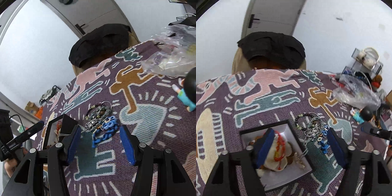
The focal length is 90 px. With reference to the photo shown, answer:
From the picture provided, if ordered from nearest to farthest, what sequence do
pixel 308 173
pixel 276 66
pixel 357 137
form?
pixel 308 173
pixel 357 137
pixel 276 66

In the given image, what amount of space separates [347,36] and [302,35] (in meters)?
0.765

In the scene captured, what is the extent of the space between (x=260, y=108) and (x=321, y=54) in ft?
3.475

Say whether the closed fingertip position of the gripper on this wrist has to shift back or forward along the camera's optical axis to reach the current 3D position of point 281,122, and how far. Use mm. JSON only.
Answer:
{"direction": "forward", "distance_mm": 51}

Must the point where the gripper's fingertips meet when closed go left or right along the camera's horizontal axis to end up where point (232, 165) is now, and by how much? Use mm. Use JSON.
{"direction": "left", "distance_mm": 66}

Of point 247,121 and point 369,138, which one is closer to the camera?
point 247,121

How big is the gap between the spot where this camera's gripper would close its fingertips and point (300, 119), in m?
0.140

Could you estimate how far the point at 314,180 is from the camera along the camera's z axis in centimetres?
14.3

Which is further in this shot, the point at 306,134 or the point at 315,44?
the point at 315,44

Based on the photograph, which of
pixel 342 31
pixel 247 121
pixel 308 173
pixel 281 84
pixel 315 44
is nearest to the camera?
pixel 308 173

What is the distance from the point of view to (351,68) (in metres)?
0.750

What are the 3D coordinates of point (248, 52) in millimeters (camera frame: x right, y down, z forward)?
(-247, -249, 416)

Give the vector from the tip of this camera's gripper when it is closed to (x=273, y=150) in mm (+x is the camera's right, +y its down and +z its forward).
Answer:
(-52, 61, 36)

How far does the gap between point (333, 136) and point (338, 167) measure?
0.177 meters

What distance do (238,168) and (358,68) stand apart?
1.011 metres

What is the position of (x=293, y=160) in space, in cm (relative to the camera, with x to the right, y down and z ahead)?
(-0.3, 12.9, 16.1)

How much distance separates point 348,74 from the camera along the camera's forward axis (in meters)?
0.469

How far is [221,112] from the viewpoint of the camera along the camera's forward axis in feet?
0.669

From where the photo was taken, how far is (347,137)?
0.253 metres

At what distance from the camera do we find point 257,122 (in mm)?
223

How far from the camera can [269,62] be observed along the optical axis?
2.022 ft

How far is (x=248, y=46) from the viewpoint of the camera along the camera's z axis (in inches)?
16.42

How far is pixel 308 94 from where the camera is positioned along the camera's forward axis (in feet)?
1.190

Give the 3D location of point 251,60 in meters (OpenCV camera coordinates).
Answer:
(-0.244, -0.218, 0.463)

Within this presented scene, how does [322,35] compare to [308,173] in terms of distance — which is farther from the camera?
[322,35]

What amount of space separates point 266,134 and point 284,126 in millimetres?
96

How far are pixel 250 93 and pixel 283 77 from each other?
164 millimetres
